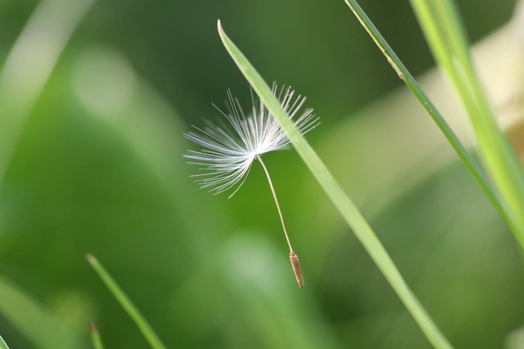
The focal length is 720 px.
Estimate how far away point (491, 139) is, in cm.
4.6
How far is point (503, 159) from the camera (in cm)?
4.6
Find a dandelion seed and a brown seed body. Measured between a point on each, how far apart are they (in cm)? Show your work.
Dandelion seed: at (246, 146), depth ≈ 7.0 cm
Brown seed body: at (296, 268), depth ≈ 5.6 cm
Difference across the image ≈ 1.1 cm
Depth difference = 7.0 - 5.6 = 1.4 cm
Distance = sqrt(difference across the image^2 + depth difference^2) = sqrt(1.1^2 + 1.4^2) = 1.8 cm
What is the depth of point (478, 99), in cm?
4.6
